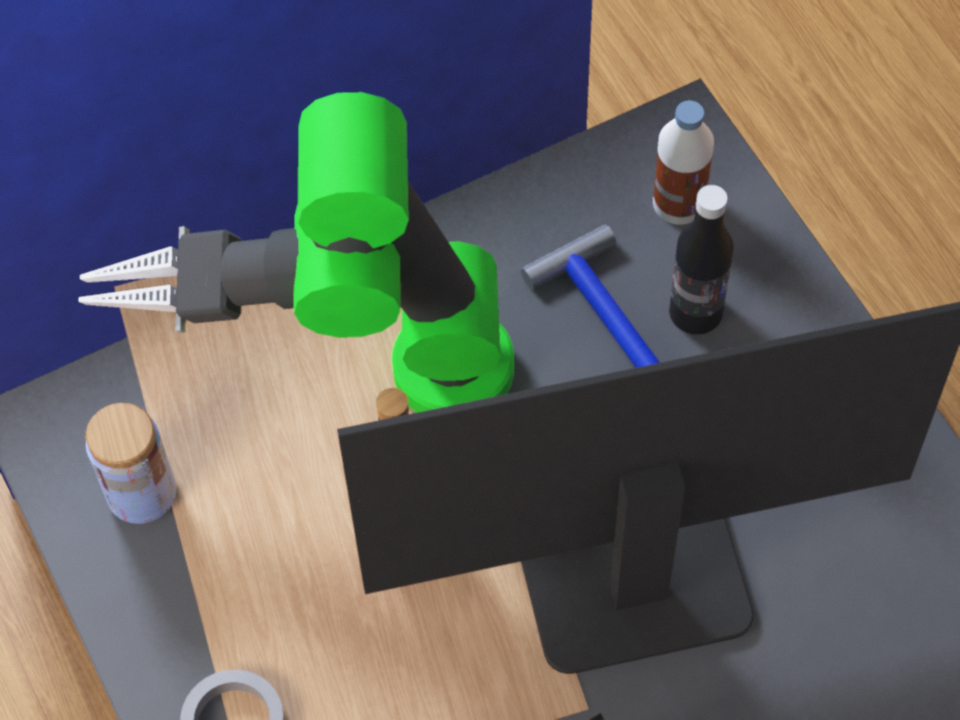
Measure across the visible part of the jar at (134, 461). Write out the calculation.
True size ≈ 7.3 cm
Edge pixels: (96, 474), (165, 451)
Size in pixels = sqrt((165 - 96)^2 + (474 - 451)^2) = 73 px
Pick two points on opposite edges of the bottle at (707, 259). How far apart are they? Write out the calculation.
True size ≈ 5.9 cm
Edge pixels: (675, 255), (730, 263)
Size in pixels = sqrt((730 - 675)^2 + (263 - 255)^2) = 56 px
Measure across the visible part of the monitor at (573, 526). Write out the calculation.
True size ≈ 55.5 cm
Edge pixels: (361, 570), (918, 456)
Size in pixels = sqrt((918 - 361)^2 + (570 - 456)^2) = 569 px
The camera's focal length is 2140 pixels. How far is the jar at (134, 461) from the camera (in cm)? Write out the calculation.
Distance from the camera = focal length * true size / size in pixels = 2140 * 7.3 / 73 = 214.0 cm
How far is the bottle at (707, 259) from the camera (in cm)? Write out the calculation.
Distance from the camera = focal length * true size / size in pixels = 2140 * 5.9 / 56 = 225.5 cm
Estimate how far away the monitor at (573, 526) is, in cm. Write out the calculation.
Distance from the camera = focal length * true size / size in pixels = 2140 * 55.5 / 569 = 208.7 cm
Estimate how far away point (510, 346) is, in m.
2.32
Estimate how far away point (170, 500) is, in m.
2.25
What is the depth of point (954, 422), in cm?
313.2
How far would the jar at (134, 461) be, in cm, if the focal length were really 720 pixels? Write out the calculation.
Distance from the camera = focal length * true size / size in pixels = 720 * 7.3 / 73 = 72.0 cm
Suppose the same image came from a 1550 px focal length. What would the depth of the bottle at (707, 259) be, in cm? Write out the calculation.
Distance from the camera = focal length * true size / size in pixels = 1550 * 5.9 / 56 = 163.3 cm
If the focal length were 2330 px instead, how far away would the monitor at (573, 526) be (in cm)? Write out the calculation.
Distance from the camera = focal length * true size / size in pixels = 2330 * 55.5 / 569 = 227.3 cm
